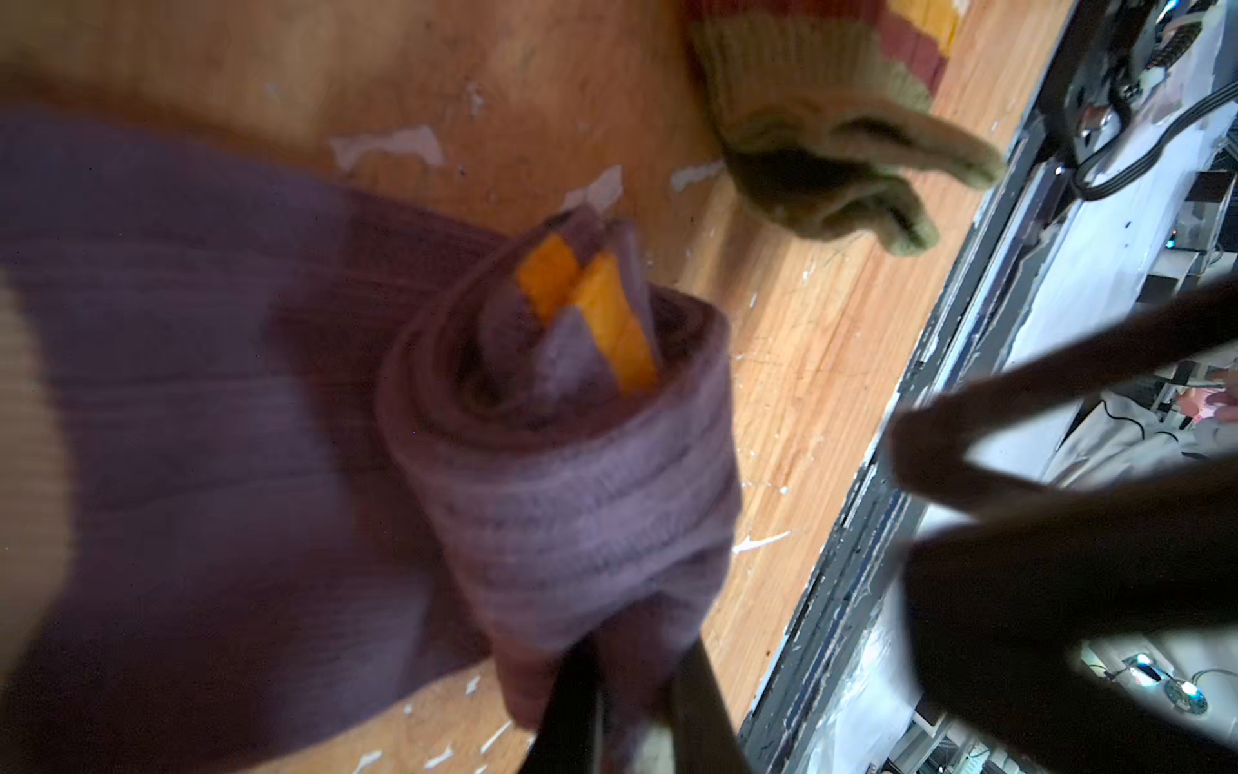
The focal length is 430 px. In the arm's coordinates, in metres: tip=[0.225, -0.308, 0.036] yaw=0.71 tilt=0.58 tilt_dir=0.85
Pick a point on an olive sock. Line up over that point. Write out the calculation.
Olive sock: pixel (823, 133)
Going straight down, the gripper lands at: (575, 552)
Error right in the picture ~ 0.032 m
Error up in the picture ~ 0.090 m
Picture right, in the arm's axes = (cos(yaw), sin(yaw)) = (cos(0.71), sin(0.71)) = (0.758, 0.652)
Picture up, in the arm's axes = (-sin(yaw), cos(yaw)) = (-0.652, 0.758)
Move = error right * picture right + error up * picture up = 0.032 * (0.758, 0.652) + 0.090 * (-0.652, 0.758) = (-0.034, 0.089) m
Target = tip + move = (0.225, -0.308) + (-0.034, 0.089) = (0.191, -0.219) m
Distance to move = sqrt((-0.034)**2 + 0.089**2) = 0.095 m
Lined up already (within 0.02 m)? 0.095 >= 0.02, so no
